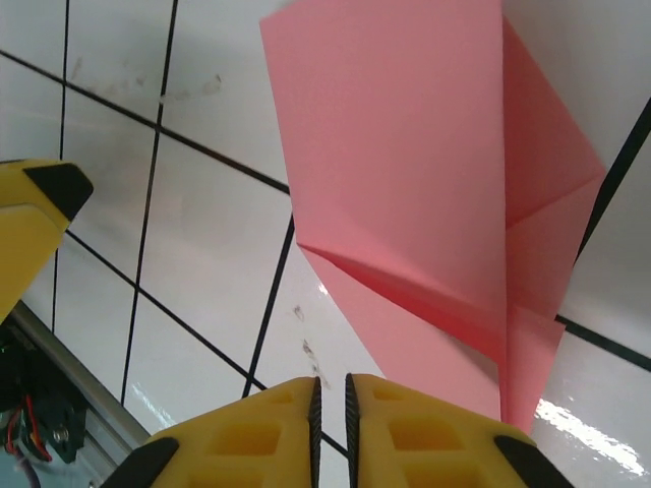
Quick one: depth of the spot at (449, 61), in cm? 12.4 cm
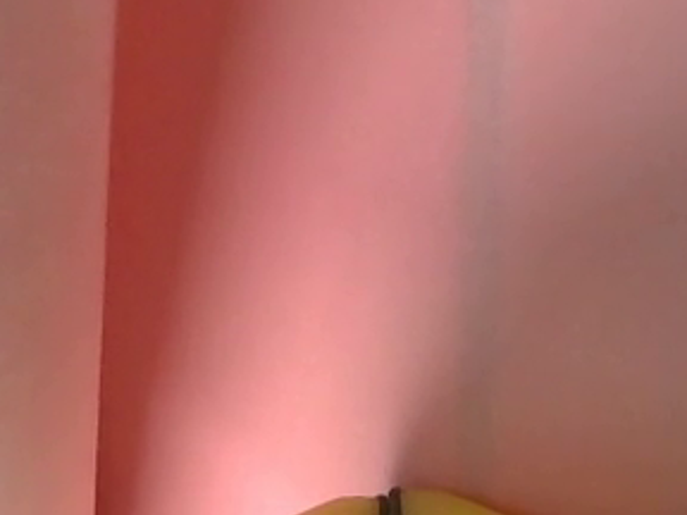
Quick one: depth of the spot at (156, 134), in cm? 10.7 cm
